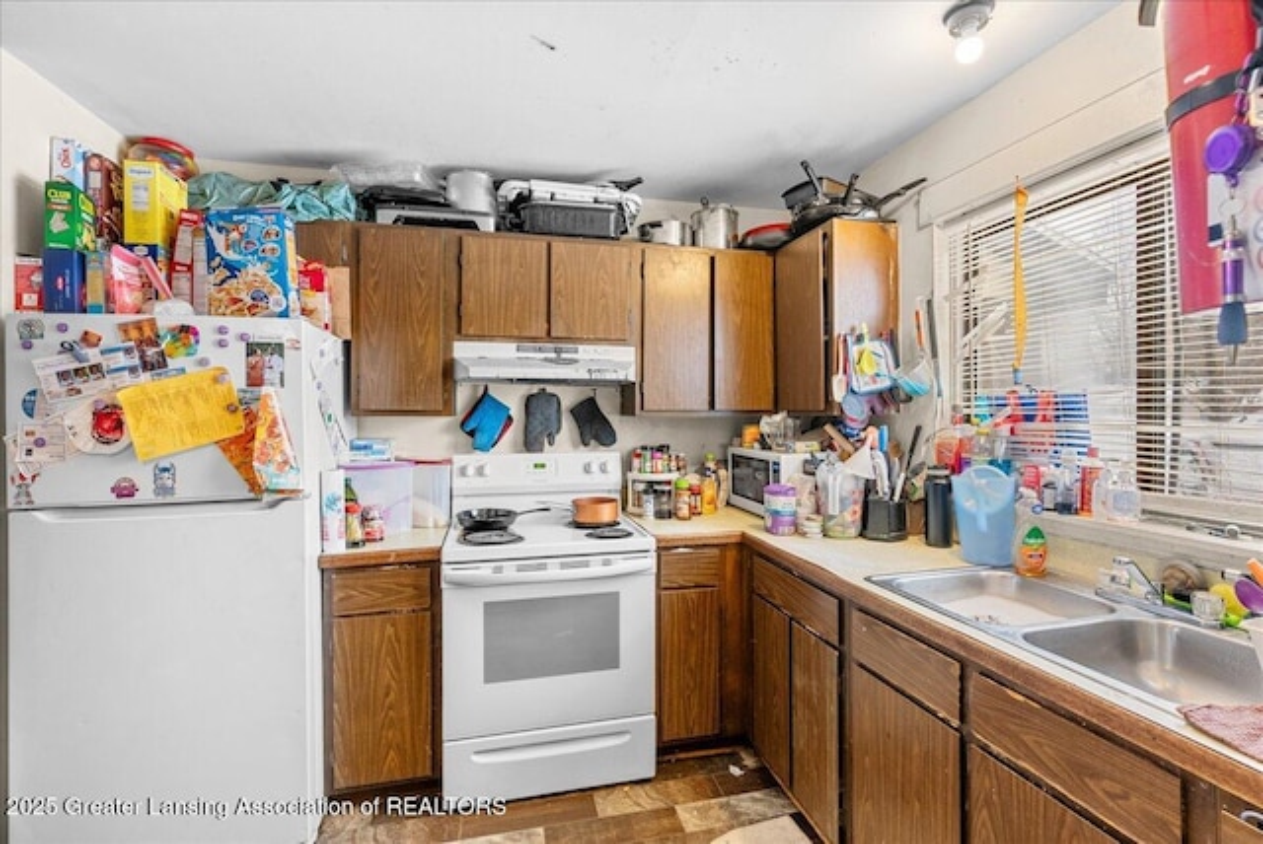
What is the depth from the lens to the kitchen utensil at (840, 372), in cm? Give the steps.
Opposite edges: (839, 333), (839, 403)
Actual span across the view: about 28.0 cm
Span in the image = 403 - 333 = 70 px
Focal length: about 560 px
Depth = focal length * actual span / span in the image = 560 * 28.0 / 70 = 224.0 cm
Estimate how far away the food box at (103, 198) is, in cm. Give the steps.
Opposite edges: (103, 155), (103, 241)
Actual span across the view: about 27.5 cm
Span in the image = 241 - 155 = 86 px
Depth = focal length * actual span / span in the image = 560 * 27.5 / 86 = 179.1 cm
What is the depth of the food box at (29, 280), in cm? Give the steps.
Opposite edges: (28, 256), (28, 311)
Actual span across the view: about 16.0 cm
Span in the image = 311 - 256 = 55 px
Depth = focal length * actual span / span in the image = 560 * 16.0 / 55 = 162.9 cm
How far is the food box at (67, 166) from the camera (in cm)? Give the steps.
Opposite edges: (51, 136), (82, 189)
Actual span across the view: about 18.9 cm
Span in the image = sqrt((82 - 51)^2 + (189 - 136)^2) = 61 px
Depth = focal length * actual span / span in the image = 560 * 18.9 / 61 = 173.5 cm
